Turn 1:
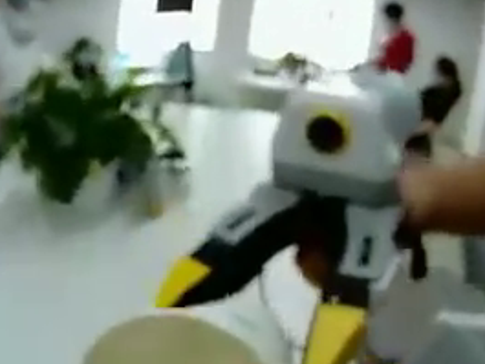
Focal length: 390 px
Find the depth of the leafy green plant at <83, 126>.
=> The depth is 69 centimeters.
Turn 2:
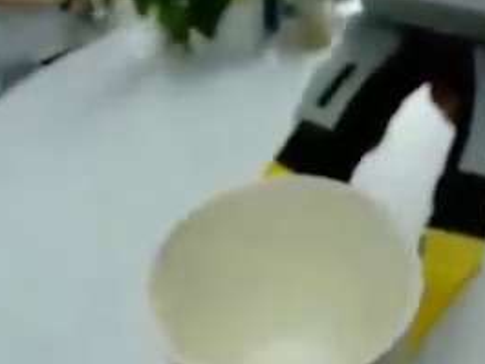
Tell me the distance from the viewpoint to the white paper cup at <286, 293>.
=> Depth: 12 centimeters.
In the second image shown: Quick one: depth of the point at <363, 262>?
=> About 11 centimeters from the camera.
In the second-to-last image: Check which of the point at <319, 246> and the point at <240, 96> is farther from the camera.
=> The point at <240, 96>, by depth.
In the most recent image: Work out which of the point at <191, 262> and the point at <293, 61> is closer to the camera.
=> I'd say the point at <191, 262>.
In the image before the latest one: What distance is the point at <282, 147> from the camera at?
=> Approximately 23 centimeters.
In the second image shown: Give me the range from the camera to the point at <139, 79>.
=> About 65 centimeters.
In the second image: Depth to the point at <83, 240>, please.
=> 32 centimeters, roughly.
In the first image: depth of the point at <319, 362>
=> I'd say 14 centimeters.
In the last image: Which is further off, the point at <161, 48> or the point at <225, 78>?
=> The farther one is the point at <161, 48>.
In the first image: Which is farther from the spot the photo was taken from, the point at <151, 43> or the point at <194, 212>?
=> The point at <151, 43>, I'd say.
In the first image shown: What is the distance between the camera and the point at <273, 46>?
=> The point at <273, 46> sits about 522 centimeters away.
